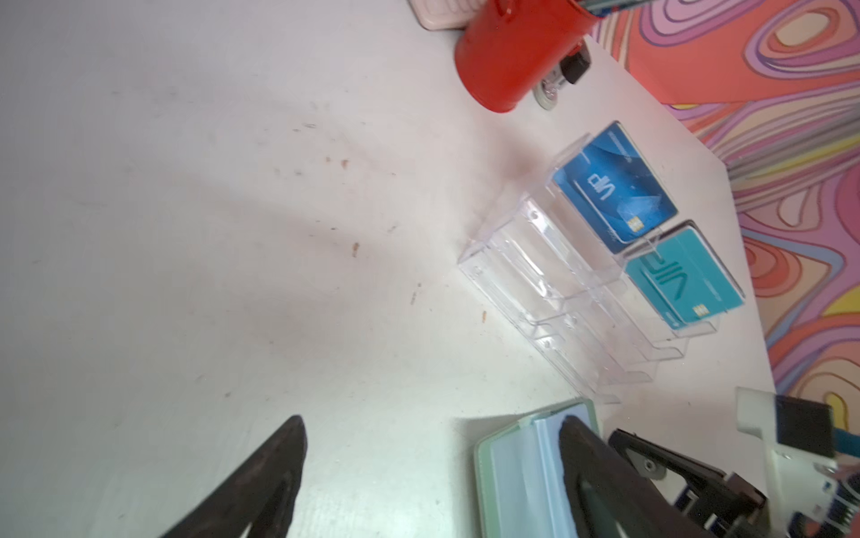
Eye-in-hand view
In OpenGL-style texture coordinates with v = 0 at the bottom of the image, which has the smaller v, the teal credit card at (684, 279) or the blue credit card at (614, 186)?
The teal credit card.
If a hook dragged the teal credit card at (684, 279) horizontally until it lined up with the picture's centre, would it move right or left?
Left.
